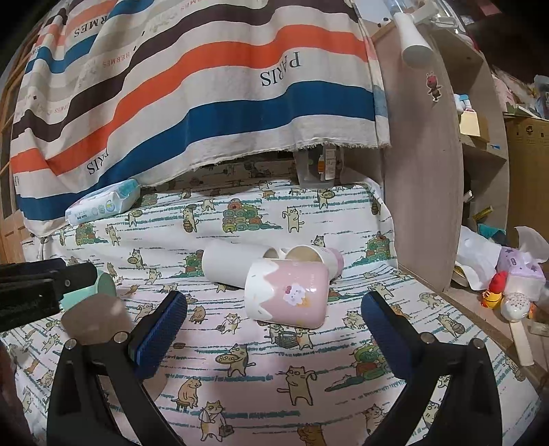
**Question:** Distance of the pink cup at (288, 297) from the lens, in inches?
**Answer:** 8.7

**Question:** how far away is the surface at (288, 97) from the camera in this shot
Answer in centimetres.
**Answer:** 32.5

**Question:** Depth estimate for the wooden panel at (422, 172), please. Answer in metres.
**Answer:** 0.287

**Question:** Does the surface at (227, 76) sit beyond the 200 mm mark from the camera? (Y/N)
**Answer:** Y

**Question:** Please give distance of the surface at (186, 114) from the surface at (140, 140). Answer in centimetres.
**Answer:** 14.2

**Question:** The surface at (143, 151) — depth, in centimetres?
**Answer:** 38.4

